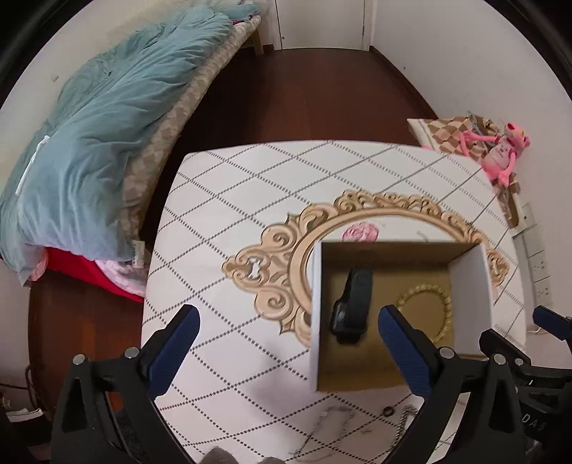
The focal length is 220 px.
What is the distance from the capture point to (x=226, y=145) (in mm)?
961

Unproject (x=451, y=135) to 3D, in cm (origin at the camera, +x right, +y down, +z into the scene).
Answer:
(61.3, -40.1, 57.7)

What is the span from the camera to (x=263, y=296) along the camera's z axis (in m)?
0.234

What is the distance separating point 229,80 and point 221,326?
1.730m

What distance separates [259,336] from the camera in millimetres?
217

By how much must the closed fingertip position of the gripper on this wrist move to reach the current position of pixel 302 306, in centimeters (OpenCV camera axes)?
(1.7, 3.3, 9.5)

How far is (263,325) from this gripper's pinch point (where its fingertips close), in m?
0.108

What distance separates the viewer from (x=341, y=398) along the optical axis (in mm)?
182

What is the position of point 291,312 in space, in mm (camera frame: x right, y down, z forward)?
(5, 74, 225)

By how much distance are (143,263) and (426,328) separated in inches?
17.75

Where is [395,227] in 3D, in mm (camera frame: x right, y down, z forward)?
(135, -19, 251)

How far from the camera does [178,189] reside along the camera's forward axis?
1.000 feet

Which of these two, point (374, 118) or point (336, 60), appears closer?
point (374, 118)

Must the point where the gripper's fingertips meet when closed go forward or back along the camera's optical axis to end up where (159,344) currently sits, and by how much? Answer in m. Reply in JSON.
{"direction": "back", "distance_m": 0.060}

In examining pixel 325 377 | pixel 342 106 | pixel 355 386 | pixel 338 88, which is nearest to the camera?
pixel 355 386

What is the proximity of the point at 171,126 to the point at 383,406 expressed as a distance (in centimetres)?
65.2

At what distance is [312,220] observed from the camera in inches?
10.39

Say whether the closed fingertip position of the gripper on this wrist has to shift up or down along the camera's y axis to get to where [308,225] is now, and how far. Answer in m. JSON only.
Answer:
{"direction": "up", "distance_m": 0.056}

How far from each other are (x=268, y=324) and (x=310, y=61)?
1924 millimetres

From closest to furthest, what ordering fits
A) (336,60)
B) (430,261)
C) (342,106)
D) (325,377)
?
(325,377) → (430,261) → (342,106) → (336,60)

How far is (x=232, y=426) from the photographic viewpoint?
0.175 metres

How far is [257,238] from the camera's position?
0.856 feet

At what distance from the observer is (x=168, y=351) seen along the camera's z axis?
0.236ft

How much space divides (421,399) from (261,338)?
20.3 centimetres

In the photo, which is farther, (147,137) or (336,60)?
(336,60)

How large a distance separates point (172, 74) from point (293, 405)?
69.5cm

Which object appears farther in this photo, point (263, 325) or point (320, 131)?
point (320, 131)
